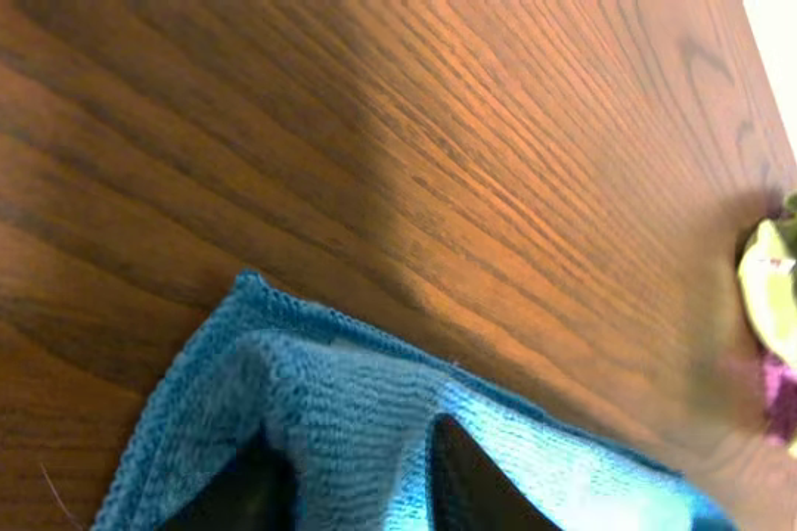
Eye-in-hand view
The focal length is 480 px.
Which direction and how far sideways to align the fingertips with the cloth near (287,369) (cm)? Left 1.2 cm
